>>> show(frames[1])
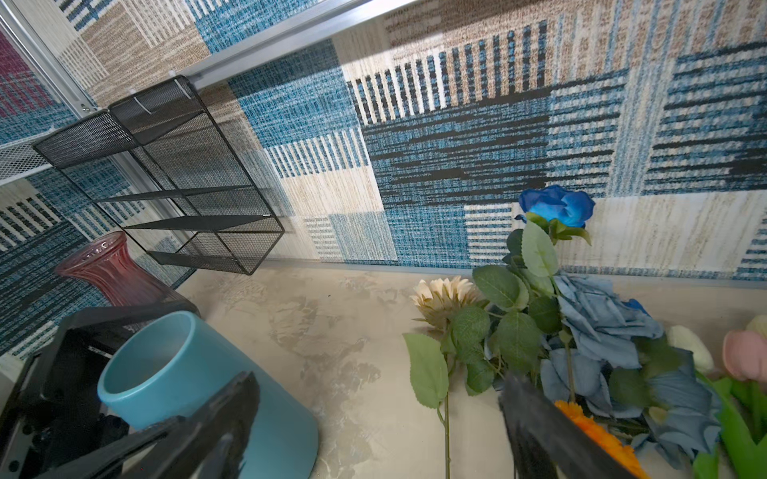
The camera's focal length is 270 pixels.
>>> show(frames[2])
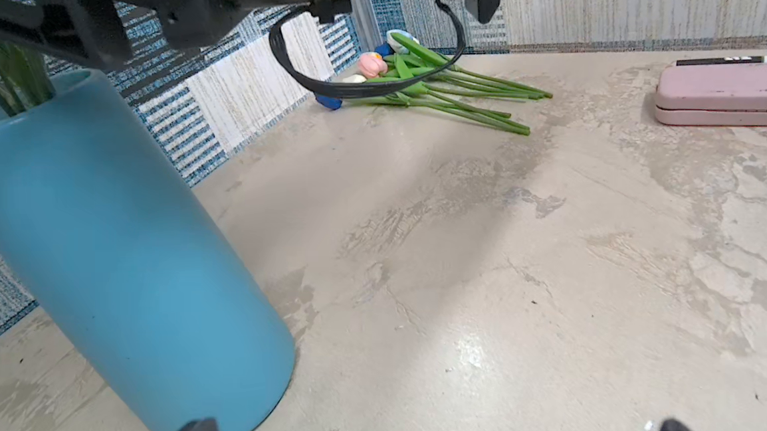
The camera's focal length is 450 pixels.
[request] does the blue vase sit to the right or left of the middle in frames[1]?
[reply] Left
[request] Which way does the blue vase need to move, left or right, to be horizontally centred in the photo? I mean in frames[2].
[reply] Right
